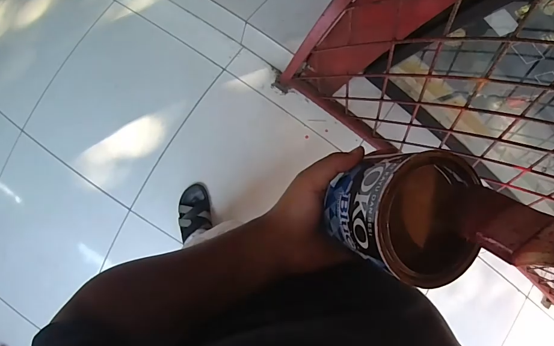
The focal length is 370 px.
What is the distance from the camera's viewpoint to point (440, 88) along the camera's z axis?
1241 mm

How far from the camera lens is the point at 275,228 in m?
0.33

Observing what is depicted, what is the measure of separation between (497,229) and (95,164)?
124.7 centimetres

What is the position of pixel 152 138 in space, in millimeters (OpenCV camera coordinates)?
(-457, -140, 1297)

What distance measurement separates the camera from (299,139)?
1363 mm

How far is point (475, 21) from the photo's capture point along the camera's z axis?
0.75 m

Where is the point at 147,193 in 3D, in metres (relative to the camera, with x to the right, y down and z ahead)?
(-0.466, 0.053, 1.266)

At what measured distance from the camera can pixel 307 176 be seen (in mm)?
330

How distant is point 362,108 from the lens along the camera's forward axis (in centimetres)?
135.8

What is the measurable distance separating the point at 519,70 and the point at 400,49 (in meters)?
0.39

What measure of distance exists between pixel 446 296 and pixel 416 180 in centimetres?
159.2

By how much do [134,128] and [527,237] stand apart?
126.8 centimetres

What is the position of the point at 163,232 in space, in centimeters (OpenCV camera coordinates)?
(-40.2, 18.7, 124.2)

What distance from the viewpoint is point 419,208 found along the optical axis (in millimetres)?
293

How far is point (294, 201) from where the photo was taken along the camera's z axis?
0.33 metres

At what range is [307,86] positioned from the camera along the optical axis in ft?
4.38
